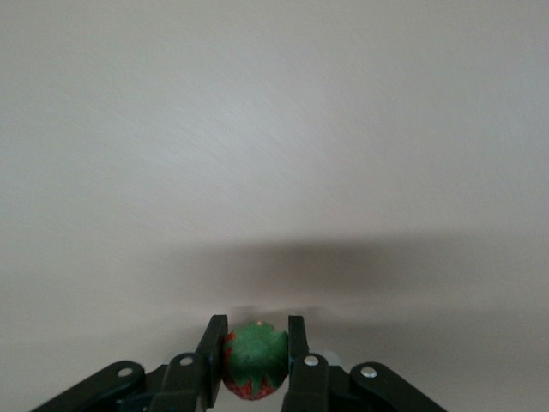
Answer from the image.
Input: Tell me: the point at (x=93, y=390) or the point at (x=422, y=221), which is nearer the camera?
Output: point at (x=93, y=390)
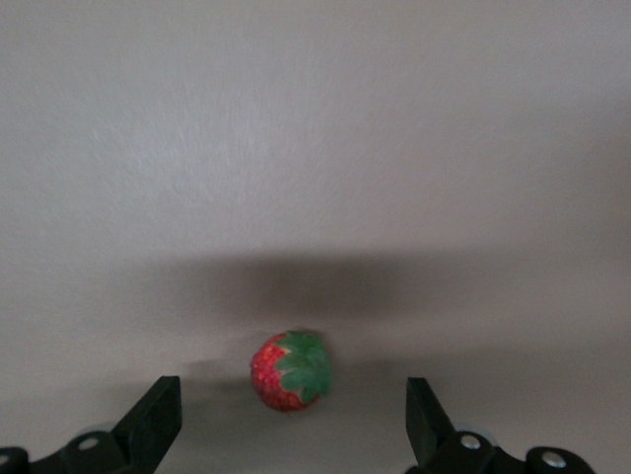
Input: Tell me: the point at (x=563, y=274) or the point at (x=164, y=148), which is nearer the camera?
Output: point at (x=164, y=148)
